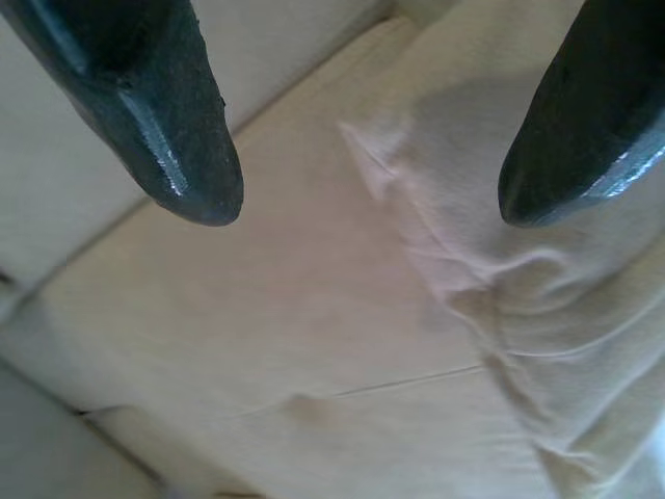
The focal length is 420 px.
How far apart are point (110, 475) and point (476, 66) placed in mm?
1126

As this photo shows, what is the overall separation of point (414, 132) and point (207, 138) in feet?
0.24

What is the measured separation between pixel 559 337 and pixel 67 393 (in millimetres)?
1034

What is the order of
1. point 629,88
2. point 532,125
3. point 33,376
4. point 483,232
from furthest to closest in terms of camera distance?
point 33,376, point 483,232, point 532,125, point 629,88

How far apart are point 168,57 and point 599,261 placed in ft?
0.46

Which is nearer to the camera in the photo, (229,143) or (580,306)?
(229,143)

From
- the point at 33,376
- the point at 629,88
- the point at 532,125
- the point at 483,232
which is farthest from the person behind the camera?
the point at 33,376

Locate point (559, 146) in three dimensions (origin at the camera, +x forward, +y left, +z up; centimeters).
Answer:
(8.1, -4.4, 1.9)

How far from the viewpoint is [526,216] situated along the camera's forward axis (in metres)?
0.10

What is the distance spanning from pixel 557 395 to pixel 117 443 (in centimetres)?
101.1

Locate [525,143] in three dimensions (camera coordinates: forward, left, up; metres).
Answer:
(0.093, -0.043, 0.022)

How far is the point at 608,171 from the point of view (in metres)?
0.07

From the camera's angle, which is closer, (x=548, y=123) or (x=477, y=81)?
(x=548, y=123)

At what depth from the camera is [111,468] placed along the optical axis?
3.070 ft

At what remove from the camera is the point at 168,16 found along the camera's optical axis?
6.1 centimetres

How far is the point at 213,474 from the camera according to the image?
896mm

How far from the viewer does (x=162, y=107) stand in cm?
6.3

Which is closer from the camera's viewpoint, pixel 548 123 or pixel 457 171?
pixel 548 123

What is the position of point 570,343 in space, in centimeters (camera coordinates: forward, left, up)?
(15.7, -9.0, -3.7)

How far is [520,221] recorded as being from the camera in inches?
3.79

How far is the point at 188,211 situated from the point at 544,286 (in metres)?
0.12

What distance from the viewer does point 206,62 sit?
78mm

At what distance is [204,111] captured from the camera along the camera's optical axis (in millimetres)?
77
